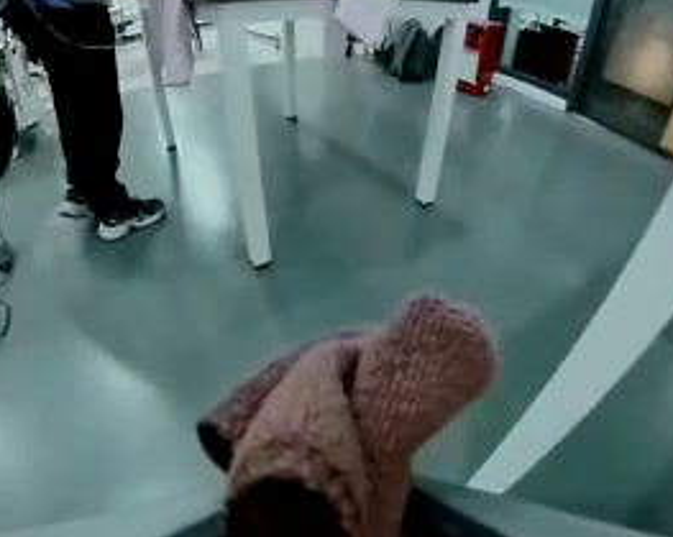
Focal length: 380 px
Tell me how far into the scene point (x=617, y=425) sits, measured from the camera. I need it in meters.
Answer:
0.8 m
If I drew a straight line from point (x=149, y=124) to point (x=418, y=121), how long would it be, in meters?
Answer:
1.6 m
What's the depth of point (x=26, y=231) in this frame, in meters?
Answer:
1.3 m
